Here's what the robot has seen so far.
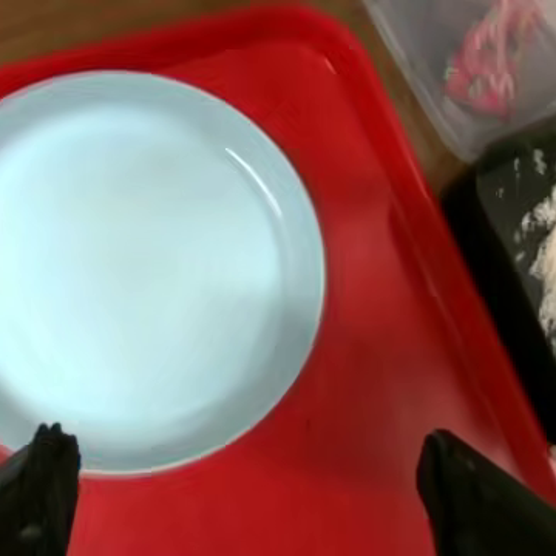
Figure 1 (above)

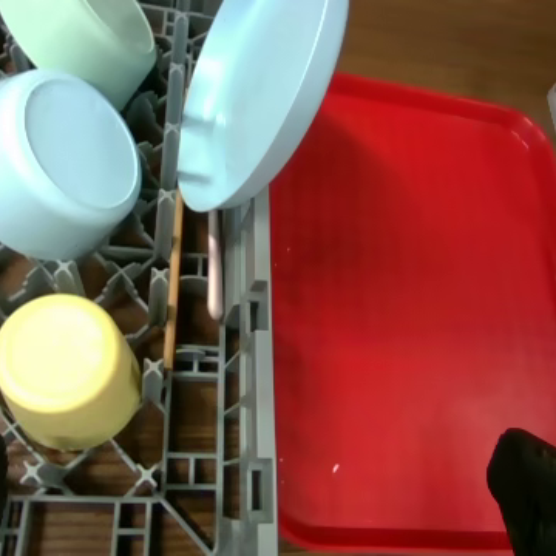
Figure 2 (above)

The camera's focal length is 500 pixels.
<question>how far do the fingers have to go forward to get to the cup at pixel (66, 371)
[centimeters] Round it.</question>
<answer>11</answer>
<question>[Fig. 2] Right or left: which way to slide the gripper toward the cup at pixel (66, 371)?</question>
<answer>left</answer>
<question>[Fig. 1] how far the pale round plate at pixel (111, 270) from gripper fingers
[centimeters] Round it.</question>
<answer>16</answer>
